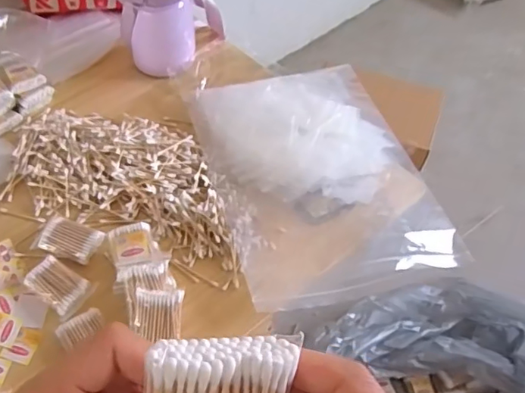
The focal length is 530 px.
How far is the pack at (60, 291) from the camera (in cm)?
65.1
